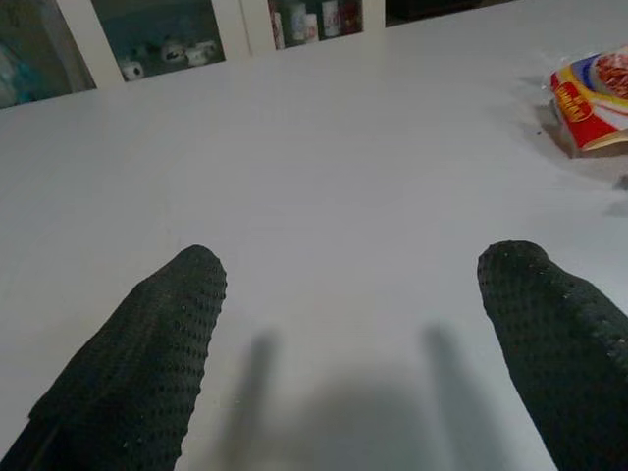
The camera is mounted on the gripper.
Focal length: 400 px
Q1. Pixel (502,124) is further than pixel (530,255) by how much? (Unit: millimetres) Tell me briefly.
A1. It's 237 mm deeper.

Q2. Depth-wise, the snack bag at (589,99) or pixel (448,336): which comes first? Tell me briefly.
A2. It's pixel (448,336).

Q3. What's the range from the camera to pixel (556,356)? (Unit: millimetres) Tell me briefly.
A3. Roughly 70 mm.

